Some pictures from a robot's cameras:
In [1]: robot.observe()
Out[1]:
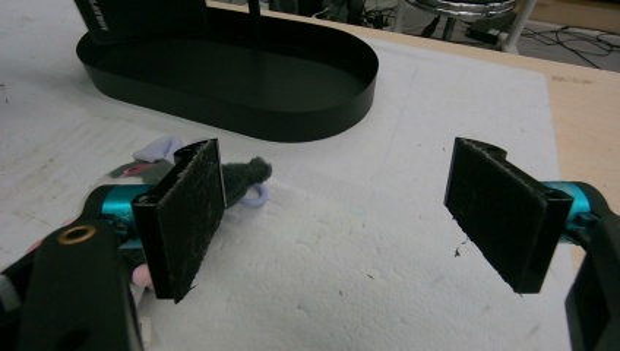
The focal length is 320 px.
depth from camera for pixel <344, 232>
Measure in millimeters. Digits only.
196
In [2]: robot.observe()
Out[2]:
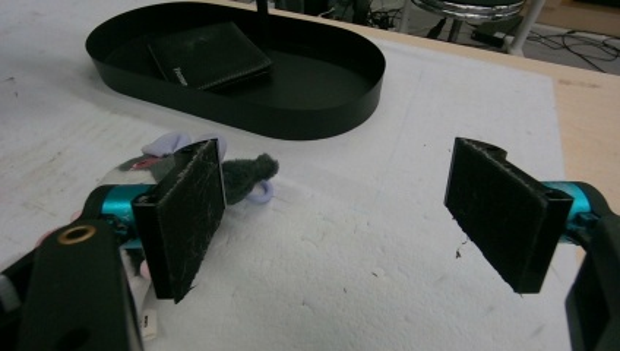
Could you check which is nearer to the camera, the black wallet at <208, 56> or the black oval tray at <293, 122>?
black oval tray
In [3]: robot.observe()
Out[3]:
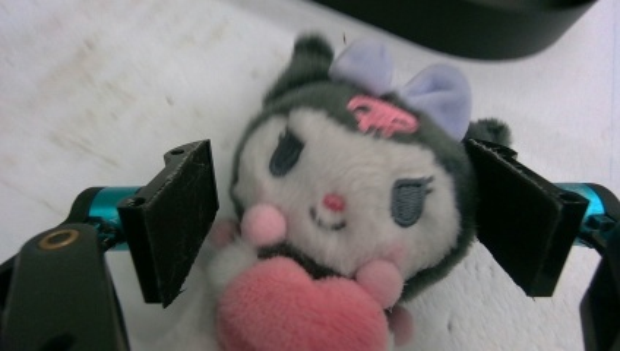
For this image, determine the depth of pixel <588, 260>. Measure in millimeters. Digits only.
120
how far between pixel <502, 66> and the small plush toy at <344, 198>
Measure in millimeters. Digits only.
146
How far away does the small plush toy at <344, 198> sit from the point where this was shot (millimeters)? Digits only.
64
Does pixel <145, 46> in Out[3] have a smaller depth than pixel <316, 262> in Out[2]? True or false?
True
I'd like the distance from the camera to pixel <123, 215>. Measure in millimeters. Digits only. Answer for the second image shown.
79
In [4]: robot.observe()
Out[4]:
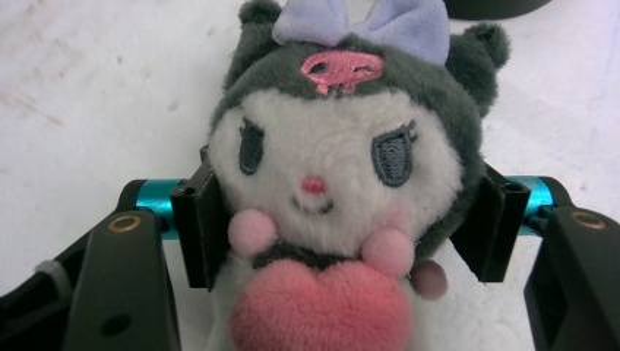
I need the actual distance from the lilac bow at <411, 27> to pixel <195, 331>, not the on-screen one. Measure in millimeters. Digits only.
103
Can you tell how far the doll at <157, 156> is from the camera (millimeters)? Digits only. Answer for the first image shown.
173
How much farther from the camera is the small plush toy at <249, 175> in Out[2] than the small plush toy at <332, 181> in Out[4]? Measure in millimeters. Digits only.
111
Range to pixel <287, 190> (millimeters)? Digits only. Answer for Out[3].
68
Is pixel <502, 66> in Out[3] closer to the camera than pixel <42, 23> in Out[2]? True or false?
True
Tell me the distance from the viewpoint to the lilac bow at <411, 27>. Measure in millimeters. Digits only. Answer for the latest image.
71
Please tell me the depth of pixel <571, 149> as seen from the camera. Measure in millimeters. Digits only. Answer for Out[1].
251
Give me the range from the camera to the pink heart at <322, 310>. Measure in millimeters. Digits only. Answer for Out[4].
56
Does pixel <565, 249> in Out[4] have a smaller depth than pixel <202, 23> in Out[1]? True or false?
True
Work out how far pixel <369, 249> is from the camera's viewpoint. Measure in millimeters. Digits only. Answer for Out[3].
64
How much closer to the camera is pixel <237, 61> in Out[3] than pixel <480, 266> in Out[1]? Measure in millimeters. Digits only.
37
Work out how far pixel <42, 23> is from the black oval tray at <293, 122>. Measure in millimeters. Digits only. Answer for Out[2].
390
